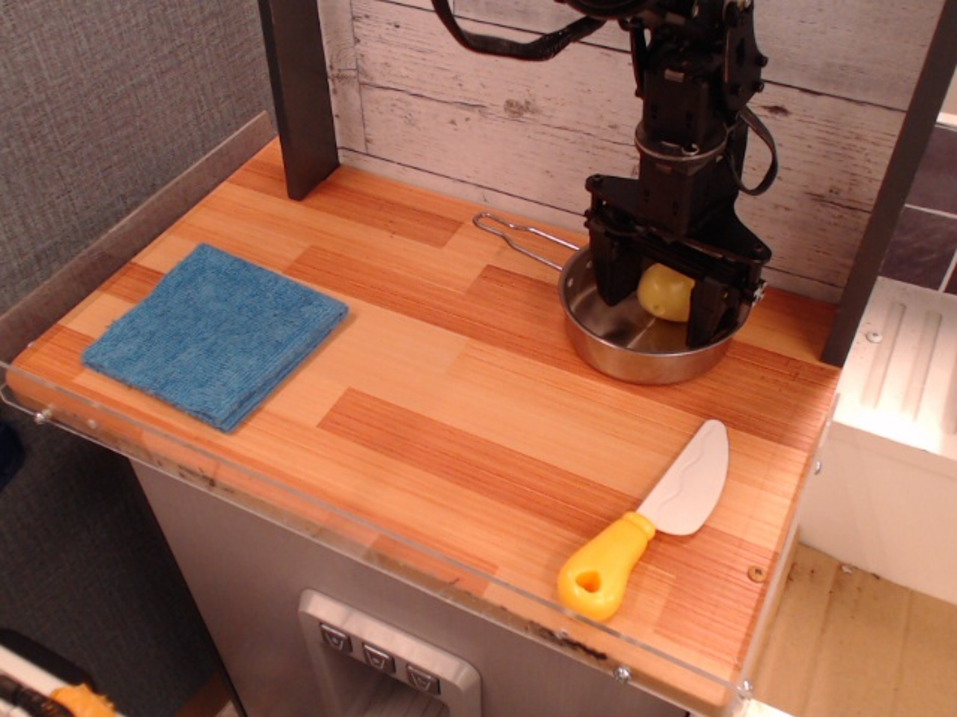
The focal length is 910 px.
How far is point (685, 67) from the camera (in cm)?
37.4
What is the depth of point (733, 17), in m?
0.344
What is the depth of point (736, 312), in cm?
45.4
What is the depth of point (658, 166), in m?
0.408
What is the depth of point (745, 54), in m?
0.371
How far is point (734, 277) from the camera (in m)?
0.420
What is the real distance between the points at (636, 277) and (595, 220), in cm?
5.0
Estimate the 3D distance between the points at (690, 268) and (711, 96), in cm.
9.0
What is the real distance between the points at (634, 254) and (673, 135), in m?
0.098
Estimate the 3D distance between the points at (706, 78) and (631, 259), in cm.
13.0
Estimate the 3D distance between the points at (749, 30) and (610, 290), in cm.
15.6
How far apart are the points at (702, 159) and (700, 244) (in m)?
0.044
